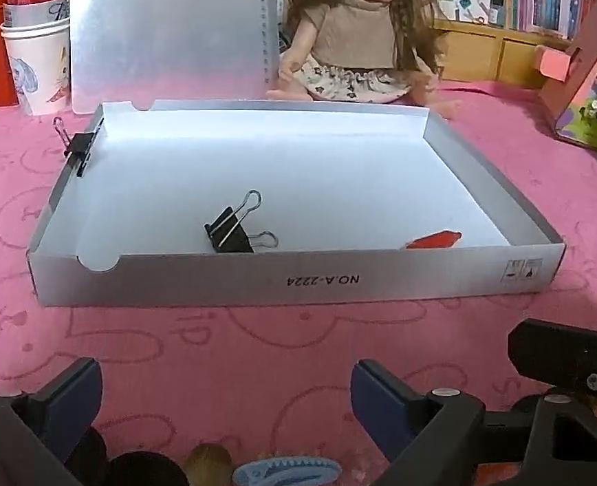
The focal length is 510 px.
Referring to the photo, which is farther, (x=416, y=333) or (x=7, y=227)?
(x=7, y=227)

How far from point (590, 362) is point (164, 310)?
0.20m

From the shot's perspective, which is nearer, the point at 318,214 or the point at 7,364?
the point at 7,364

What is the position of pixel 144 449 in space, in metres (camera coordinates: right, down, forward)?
(-0.059, 0.082, 0.186)

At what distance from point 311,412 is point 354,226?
150 millimetres

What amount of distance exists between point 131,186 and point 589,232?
14.13 inches

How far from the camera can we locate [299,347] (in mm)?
242

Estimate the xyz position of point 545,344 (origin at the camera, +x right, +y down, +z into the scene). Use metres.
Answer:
(0.077, 0.031, 0.143)

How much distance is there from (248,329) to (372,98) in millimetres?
369

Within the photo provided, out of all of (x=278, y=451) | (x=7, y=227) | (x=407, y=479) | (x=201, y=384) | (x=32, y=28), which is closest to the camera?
(x=407, y=479)

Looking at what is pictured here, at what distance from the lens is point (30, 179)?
353 mm

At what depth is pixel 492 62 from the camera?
659 mm

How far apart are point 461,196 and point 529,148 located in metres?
0.19

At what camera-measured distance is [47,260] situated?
22.5 centimetres

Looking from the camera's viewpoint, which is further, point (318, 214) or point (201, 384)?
point (318, 214)

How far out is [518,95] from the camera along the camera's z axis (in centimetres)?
66.3

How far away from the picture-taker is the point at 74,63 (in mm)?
451

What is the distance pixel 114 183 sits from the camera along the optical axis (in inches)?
13.66

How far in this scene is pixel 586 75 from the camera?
495 millimetres

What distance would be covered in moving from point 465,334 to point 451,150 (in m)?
0.21

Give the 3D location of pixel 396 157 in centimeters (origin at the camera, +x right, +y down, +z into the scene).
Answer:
(8.4, -7.1, 42.7)

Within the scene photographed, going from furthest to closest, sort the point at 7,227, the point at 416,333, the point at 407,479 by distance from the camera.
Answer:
the point at 7,227, the point at 416,333, the point at 407,479

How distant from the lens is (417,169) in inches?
16.33
